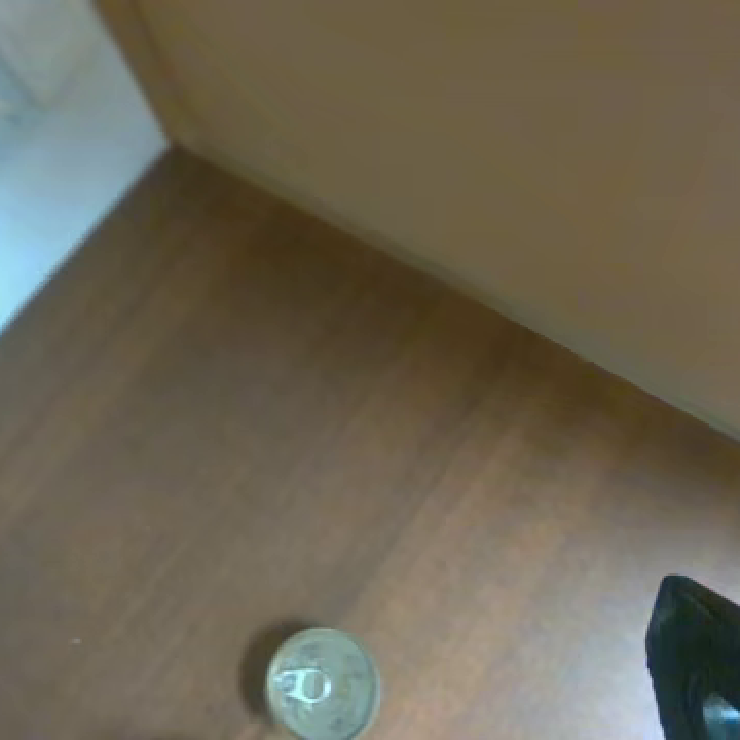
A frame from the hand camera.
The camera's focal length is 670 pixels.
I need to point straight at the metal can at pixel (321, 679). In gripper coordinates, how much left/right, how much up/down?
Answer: It's 0.7 cm to the right and 30.9 cm down.
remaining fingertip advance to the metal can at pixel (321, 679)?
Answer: 25.2 cm ahead.
